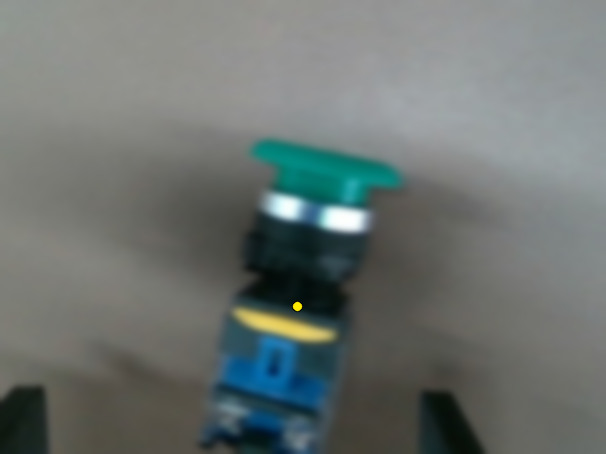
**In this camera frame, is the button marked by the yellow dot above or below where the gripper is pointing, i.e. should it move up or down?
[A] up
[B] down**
[A]

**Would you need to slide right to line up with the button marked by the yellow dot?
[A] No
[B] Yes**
[B]

